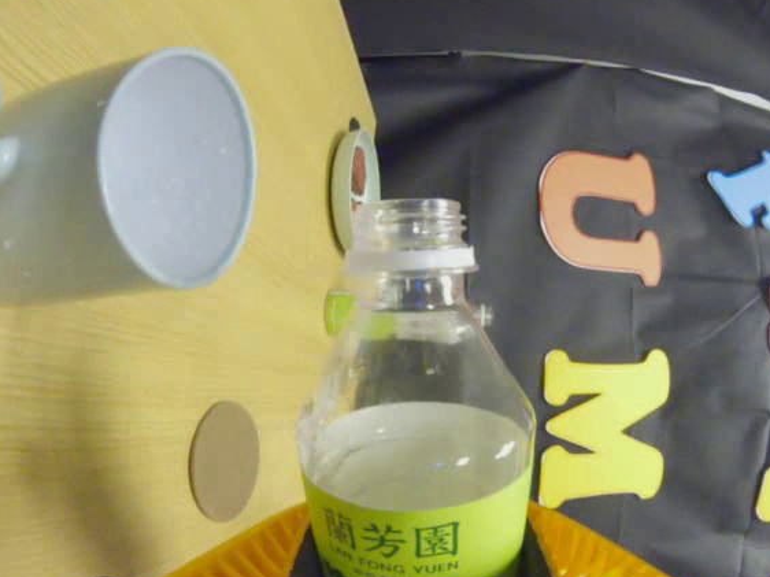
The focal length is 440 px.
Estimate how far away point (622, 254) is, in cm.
79.6
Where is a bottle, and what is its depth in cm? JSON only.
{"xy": [418, 421], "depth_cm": 9.5}
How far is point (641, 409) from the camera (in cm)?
76.4
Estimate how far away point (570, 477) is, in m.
0.74
